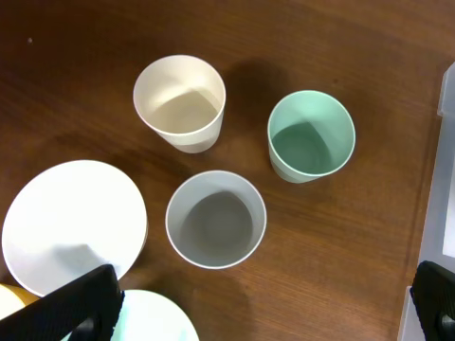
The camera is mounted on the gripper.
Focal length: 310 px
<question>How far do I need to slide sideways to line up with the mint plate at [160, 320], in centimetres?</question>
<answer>left 10.5</answer>
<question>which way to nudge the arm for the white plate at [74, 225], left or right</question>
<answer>left</answer>
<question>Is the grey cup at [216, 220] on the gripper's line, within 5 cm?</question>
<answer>Nope</answer>
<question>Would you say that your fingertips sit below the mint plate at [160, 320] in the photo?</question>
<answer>Nope</answer>
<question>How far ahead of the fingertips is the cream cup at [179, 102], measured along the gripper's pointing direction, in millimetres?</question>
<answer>252</answer>
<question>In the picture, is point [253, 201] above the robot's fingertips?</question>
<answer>Yep</answer>
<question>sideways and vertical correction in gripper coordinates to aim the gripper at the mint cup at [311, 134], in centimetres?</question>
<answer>right 4.5, down 4.1</answer>
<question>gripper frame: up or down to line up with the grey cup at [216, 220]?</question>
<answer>down</answer>
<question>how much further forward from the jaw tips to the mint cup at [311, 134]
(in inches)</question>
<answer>10.0</answer>
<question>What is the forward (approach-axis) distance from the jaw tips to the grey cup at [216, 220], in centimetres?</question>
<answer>19.5</answer>
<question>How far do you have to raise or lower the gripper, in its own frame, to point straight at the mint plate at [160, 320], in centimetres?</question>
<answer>down 18.5</answer>
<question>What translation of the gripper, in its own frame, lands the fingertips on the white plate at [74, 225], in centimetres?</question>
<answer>left 19.8, down 11.3, forward 18.1</answer>
